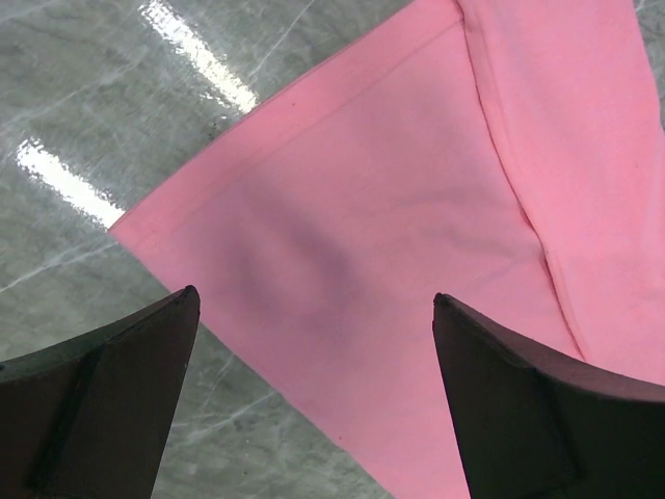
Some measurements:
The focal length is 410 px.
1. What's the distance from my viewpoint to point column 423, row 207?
I'd say 25.4 cm.
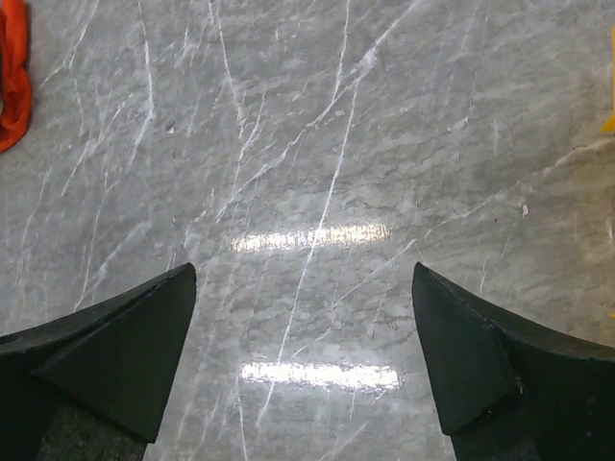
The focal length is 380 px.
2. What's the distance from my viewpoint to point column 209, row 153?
I'd say 40.1 cm.
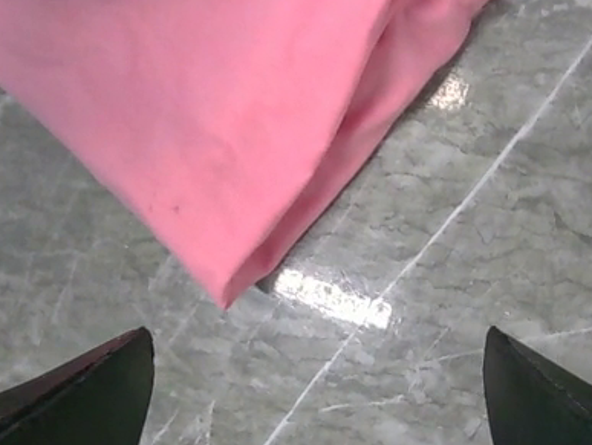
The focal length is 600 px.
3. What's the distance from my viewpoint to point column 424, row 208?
I'd say 27.9 cm.
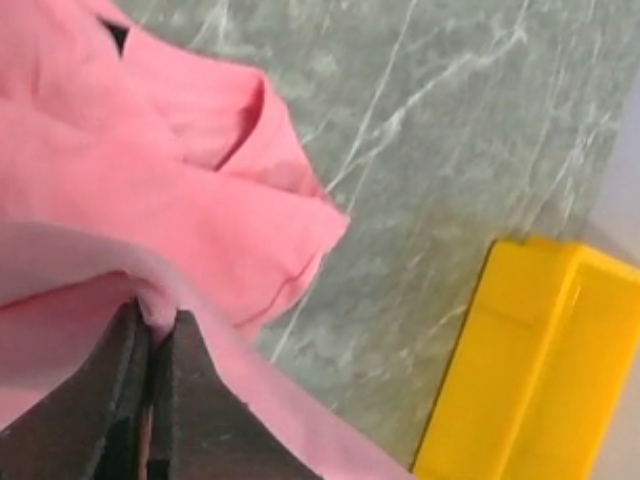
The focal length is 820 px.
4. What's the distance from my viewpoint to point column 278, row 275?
I'd say 35.6 cm.
